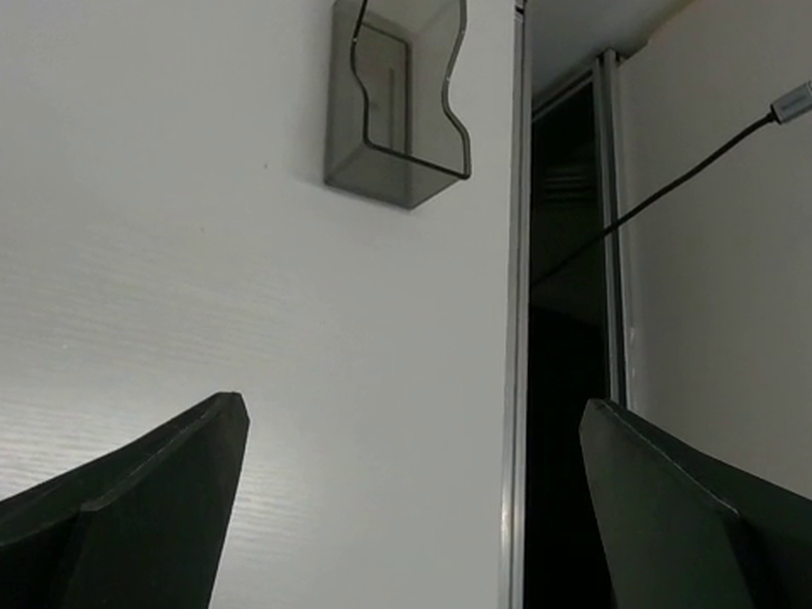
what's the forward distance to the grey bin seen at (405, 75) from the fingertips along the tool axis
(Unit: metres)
0.397 metres
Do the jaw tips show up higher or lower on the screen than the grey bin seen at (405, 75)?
lower
